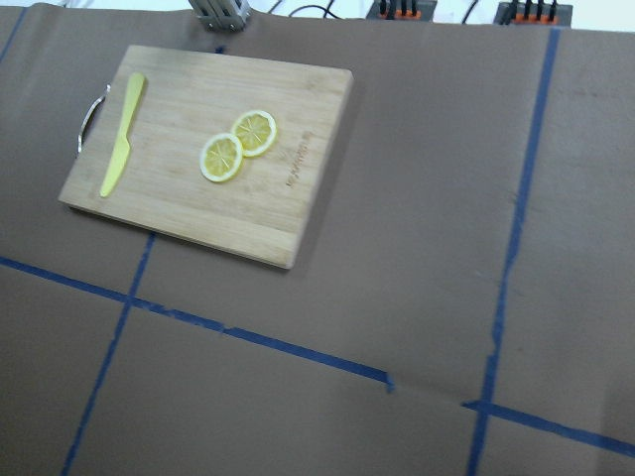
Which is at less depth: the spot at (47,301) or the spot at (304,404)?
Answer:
The spot at (304,404) is closer.
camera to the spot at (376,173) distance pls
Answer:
Estimated at 50.1 centimeters.
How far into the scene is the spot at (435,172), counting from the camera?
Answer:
I'd say 48.5 centimeters.
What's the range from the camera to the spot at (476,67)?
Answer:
Looks like 51.0 centimeters.
